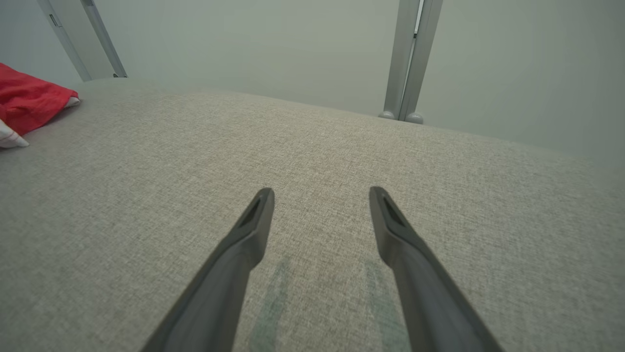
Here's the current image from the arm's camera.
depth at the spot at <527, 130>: 17.9 in
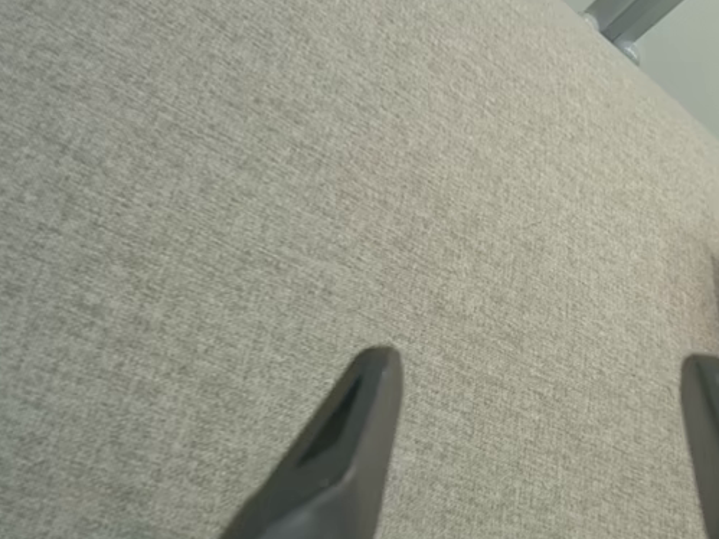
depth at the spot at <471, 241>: 9.4 in
